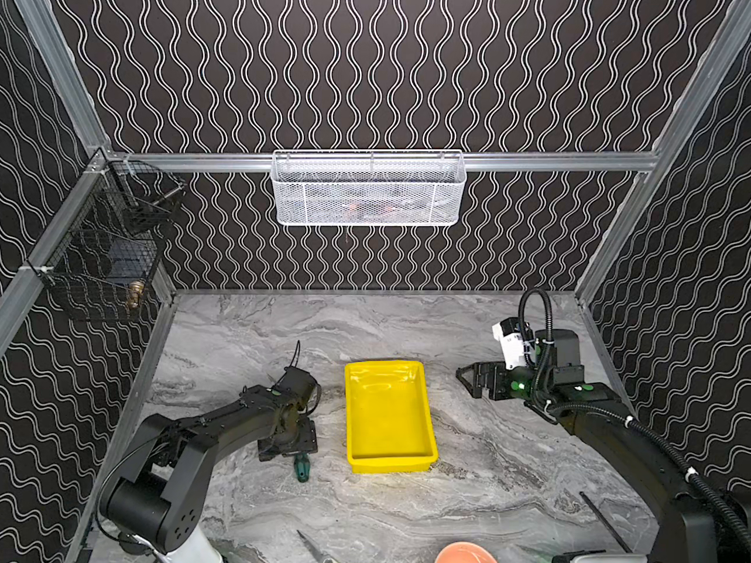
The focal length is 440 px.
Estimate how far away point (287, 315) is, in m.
1.190
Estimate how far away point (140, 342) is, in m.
1.140
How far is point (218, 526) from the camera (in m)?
0.838
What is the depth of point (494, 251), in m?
1.174
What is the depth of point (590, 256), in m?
1.177
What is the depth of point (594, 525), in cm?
84.1
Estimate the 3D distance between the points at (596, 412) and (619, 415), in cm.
2.6
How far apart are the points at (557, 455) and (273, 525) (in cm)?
60.4
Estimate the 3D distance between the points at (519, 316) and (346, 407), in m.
0.394
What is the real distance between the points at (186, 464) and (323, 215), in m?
0.603
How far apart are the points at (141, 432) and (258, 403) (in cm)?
18.6
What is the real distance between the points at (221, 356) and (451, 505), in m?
0.644
